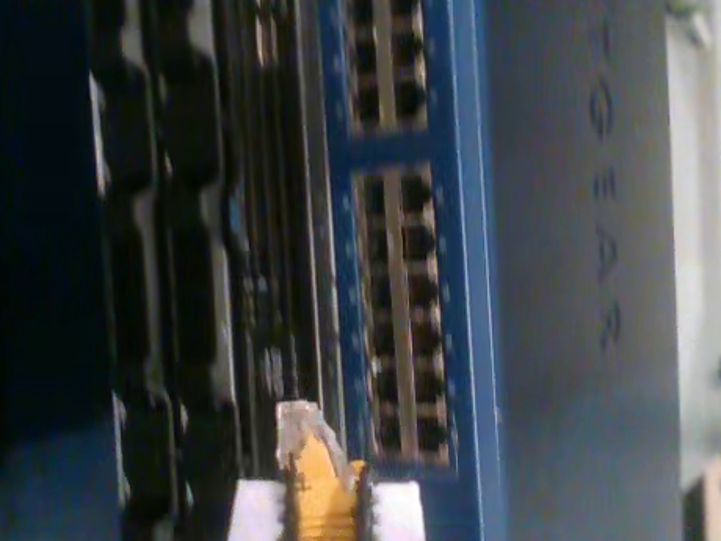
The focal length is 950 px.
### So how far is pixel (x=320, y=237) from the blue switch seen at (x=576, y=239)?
10.3cm.

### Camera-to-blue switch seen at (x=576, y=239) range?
33.8cm.

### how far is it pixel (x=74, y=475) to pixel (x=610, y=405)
25.1cm.

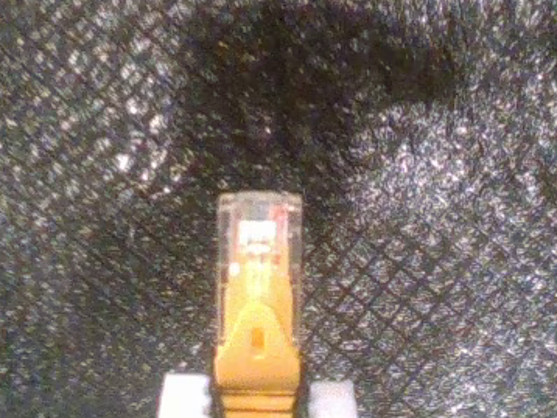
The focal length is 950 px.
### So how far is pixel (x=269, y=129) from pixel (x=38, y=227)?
9.0cm.

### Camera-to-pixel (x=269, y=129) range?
33.3cm.

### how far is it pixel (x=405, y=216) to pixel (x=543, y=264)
5.0cm.

